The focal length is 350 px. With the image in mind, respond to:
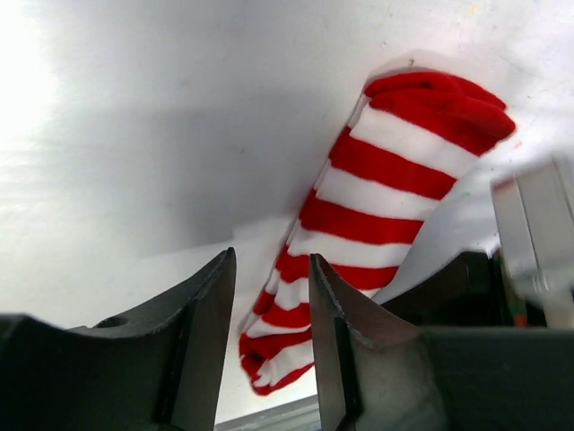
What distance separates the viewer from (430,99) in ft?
0.46

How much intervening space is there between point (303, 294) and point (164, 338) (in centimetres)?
12.9

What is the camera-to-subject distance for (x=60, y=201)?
12.1 centimetres

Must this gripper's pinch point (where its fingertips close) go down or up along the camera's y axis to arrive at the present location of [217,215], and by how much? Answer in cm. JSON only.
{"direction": "up", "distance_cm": 1.8}

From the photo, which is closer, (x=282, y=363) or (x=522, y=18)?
(x=522, y=18)

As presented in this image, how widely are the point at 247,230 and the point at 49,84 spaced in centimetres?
9.1

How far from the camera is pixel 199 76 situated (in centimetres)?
11.2

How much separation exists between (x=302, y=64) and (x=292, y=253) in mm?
84

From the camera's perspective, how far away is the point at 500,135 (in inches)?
6.19

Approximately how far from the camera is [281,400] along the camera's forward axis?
298 mm

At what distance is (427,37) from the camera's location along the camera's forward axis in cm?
13.4

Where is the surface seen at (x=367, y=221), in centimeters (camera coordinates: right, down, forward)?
(4.0, 0.2, 17.3)

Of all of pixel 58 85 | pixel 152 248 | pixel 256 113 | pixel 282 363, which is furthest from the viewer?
pixel 282 363

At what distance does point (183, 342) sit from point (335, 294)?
0.04 meters

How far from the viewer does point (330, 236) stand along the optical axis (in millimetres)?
174

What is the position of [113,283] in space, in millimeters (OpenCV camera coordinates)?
(-75, 28, 152)

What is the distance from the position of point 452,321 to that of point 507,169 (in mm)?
100

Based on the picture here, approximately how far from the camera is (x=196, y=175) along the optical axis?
0.13 m

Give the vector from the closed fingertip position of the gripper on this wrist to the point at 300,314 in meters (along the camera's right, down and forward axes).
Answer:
(0.014, 0.035, 0.043)

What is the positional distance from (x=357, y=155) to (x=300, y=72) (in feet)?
0.14

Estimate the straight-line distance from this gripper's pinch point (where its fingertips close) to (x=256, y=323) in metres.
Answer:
0.06

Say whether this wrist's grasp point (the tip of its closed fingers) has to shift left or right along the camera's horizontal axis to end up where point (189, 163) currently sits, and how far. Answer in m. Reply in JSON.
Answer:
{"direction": "left", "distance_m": 0.030}

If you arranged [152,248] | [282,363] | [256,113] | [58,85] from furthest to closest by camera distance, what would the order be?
1. [282,363]
2. [152,248]
3. [256,113]
4. [58,85]

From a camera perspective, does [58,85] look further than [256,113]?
No

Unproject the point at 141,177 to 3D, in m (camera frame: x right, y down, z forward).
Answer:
(-0.052, -0.015, 0.126)

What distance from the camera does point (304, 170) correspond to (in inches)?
6.00
